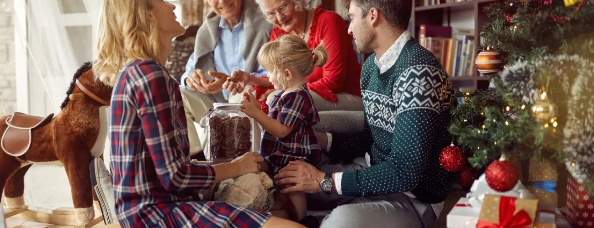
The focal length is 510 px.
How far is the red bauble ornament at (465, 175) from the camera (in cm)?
165.5
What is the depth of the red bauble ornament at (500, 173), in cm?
118.8
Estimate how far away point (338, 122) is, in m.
2.117
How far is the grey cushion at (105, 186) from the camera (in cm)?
200.8
